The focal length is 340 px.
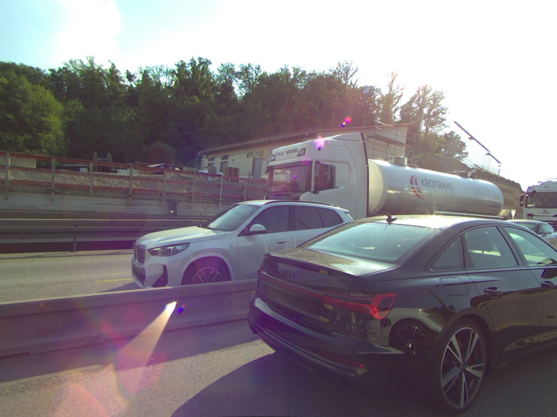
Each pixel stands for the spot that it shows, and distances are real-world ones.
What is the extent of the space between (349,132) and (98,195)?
1190 cm

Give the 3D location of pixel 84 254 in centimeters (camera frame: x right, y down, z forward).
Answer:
(-539, 122, 922)

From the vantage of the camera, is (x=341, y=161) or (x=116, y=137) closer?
(x=341, y=161)

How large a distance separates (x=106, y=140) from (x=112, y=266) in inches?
2911

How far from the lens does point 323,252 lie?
296cm

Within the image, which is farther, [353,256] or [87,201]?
[87,201]

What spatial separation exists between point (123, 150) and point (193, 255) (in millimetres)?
77029

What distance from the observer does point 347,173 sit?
11.0m

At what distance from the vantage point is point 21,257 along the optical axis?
841 cm

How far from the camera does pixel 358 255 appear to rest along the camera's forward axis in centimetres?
258

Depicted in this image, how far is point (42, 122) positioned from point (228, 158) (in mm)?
34729

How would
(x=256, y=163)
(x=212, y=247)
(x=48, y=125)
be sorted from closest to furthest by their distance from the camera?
(x=212, y=247) < (x=256, y=163) < (x=48, y=125)

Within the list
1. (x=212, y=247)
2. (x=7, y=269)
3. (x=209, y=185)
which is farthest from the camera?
(x=209, y=185)

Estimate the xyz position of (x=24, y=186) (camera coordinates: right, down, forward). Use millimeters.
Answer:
(-10919, -906, 14176)

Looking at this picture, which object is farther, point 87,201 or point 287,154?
point 87,201

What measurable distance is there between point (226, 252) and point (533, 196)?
25.4 meters

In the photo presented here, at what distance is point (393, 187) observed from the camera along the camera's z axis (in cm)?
1260

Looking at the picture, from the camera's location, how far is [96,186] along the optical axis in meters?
15.8

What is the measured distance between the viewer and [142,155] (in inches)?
2698

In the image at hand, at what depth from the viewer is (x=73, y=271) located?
6.84 m

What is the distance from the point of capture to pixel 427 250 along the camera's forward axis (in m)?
3.07

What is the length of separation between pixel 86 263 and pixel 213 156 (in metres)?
30.0

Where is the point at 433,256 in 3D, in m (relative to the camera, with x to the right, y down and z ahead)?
(1.24, 0.37, 2.82)
